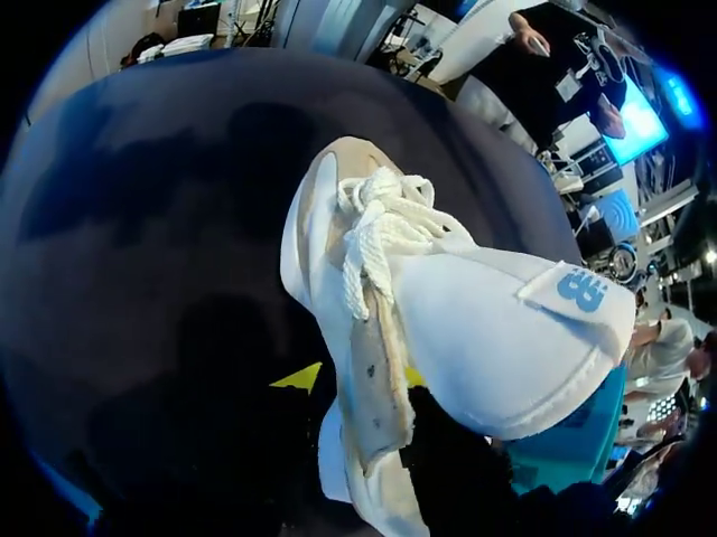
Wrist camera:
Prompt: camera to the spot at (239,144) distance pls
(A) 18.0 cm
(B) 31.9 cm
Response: A

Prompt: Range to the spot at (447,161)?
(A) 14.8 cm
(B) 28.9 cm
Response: B

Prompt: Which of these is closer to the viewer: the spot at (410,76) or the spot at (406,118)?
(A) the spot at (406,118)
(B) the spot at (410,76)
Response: A

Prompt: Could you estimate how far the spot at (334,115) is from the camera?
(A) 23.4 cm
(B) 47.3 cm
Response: A

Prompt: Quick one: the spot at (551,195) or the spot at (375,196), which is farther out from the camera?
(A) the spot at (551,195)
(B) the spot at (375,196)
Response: A

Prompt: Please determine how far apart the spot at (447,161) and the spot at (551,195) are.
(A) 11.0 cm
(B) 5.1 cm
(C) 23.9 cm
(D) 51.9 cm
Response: D

